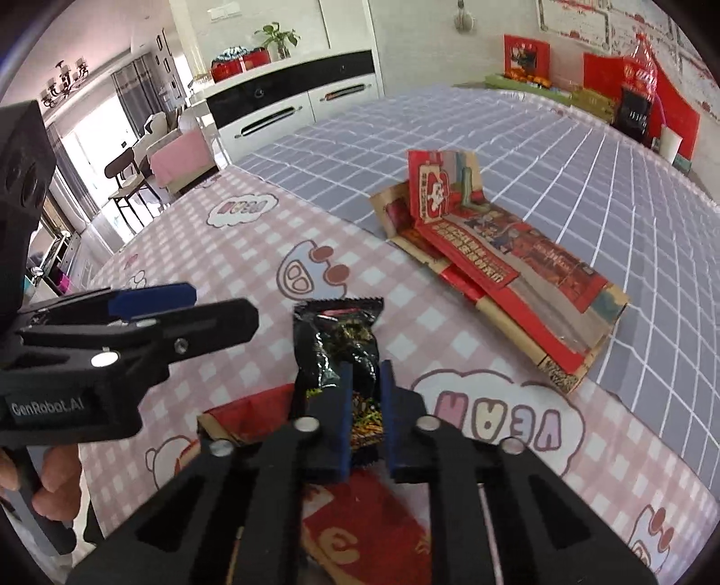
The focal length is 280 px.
**Taking the black snack wrapper located at 340,346 as the closer one, how much farther is the spot at pixel 467,235? Roughly is fine. Don't use digits.**
thirty-four millimetres

**The spot at pixel 411,406 vs the flattened red carton located at 503,266: is the first one nearer the camera?**
yep

**How far away does the spot at pixel 534,434 sit from the point where this was shot? Roughly is fine. Don't use digits.**
one hundred four millimetres

**Range to the spot at pixel 455,243? Roughly is fine. Don't use digits.**
one hundred sixty-three millimetres

